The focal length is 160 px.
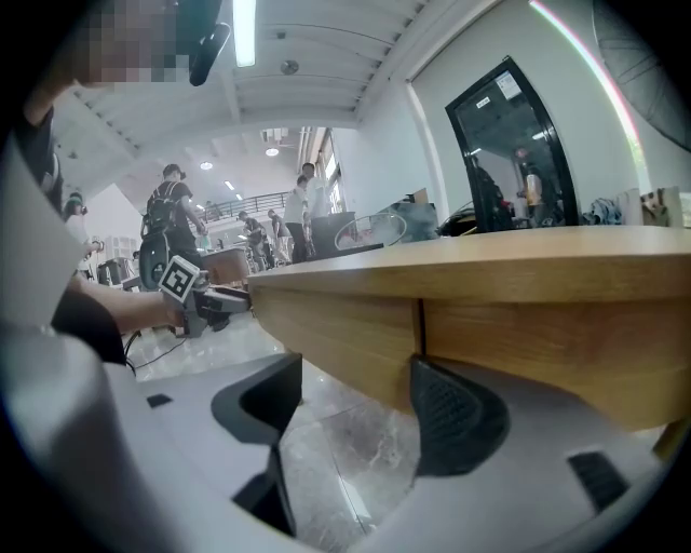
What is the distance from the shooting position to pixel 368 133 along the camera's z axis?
2.203 meters

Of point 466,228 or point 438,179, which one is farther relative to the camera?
point 438,179

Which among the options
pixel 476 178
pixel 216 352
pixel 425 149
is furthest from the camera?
pixel 425 149

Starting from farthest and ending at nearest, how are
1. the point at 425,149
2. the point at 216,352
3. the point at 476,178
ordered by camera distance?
the point at 425,149
the point at 216,352
the point at 476,178

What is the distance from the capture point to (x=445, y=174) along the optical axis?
1458 millimetres

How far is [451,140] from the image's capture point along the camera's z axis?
4.056 feet

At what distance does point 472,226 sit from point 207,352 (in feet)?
6.519

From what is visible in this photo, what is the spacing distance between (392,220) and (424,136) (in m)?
1.179

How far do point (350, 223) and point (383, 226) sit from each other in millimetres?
1221

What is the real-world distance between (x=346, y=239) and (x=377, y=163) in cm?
135.2

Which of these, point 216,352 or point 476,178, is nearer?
point 476,178

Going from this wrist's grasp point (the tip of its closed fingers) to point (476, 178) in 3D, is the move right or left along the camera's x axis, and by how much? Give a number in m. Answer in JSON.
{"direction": "right", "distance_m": 0.513}

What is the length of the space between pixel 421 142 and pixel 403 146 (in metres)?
0.314

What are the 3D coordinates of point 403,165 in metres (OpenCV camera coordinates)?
(0.674, -1.376, 1.781)

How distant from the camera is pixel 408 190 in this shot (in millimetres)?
1826

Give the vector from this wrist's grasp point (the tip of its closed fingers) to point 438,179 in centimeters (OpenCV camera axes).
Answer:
(97.8, -108.7, 139.3)

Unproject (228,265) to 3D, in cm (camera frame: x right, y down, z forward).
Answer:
(-142.7, -10.7, 164.2)

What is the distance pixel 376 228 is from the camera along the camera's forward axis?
67.04 inches

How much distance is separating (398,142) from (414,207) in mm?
1120

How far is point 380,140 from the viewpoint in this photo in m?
2.013

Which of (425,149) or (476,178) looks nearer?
(476,178)

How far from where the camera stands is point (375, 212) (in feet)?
8.838

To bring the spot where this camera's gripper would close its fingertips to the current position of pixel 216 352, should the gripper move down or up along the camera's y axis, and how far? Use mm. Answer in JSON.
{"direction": "down", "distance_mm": 483}

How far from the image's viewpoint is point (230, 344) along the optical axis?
3.228 ft

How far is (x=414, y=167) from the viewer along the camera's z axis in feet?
5.360

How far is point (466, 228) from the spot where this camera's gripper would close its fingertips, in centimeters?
116.3

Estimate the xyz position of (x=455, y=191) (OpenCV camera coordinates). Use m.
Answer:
(1.098, -0.864, 1.418)
